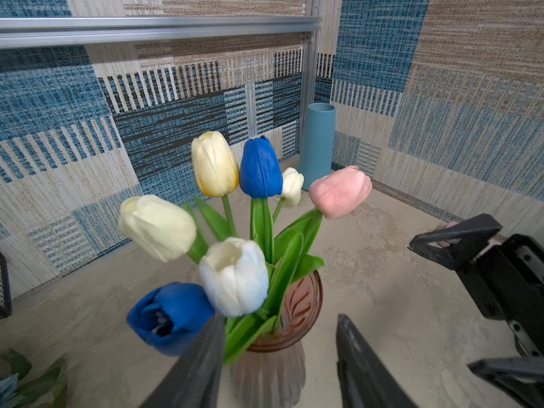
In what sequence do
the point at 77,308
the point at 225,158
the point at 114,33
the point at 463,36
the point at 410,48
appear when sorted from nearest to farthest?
the point at 225,158 < the point at 114,33 < the point at 77,308 < the point at 463,36 < the point at 410,48

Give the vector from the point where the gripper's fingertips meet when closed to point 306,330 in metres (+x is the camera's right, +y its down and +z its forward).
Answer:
(0.025, 0.042, 0.080)

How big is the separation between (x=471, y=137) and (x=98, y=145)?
797mm

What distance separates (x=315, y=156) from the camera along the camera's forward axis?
0.605 m

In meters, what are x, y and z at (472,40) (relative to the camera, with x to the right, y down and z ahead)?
(0.406, -0.309, 0.441)

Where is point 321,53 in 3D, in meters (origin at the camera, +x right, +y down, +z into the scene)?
(0.154, -0.433, 0.687)

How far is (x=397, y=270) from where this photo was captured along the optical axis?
0.469 meters

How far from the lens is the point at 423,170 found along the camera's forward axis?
24.41 inches

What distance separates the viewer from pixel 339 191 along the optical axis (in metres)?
0.168

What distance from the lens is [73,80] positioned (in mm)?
381

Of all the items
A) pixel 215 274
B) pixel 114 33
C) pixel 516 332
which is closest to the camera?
pixel 215 274

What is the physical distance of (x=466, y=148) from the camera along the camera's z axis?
52.8cm

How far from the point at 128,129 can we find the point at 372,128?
0.633 m

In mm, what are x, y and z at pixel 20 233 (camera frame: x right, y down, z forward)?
(-447, 49, 420)

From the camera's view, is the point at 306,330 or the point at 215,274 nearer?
the point at 215,274

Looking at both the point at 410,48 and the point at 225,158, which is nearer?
the point at 225,158

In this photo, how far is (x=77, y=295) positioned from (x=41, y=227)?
135 millimetres

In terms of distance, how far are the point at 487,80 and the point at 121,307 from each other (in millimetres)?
823

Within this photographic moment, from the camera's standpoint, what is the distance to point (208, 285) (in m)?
0.113

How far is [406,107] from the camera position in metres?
0.582

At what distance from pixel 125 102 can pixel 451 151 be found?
0.741 meters

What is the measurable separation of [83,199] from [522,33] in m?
0.877

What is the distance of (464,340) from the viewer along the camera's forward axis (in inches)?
14.58

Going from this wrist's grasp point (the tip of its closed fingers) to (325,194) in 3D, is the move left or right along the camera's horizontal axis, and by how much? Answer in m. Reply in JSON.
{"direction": "right", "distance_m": 0.039}

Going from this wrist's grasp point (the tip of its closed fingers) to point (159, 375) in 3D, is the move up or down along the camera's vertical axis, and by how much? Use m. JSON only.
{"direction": "down", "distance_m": 0.185}

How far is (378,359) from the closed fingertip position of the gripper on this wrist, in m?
0.041
